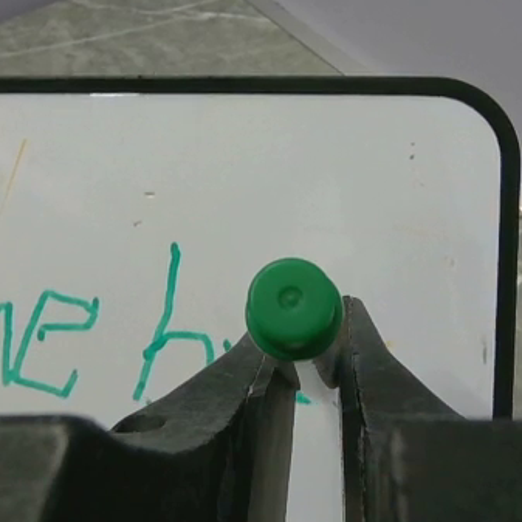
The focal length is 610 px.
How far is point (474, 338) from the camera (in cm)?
18.2
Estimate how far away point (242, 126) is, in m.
0.193
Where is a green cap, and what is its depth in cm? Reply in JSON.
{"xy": [291, 302], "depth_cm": 9.4}
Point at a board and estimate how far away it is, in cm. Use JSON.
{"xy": [30, 225], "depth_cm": 20.0}
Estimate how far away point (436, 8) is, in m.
0.433
